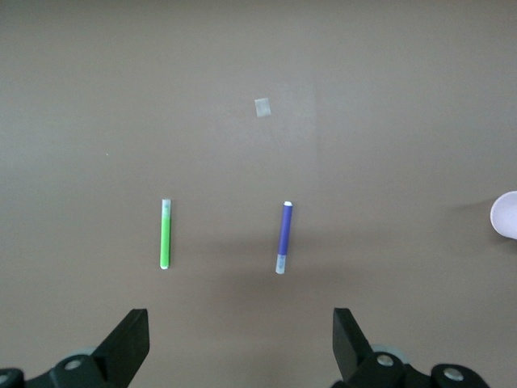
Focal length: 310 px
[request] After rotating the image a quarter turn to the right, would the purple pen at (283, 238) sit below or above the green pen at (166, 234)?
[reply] below
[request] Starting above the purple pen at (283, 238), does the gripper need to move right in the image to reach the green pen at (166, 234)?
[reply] no
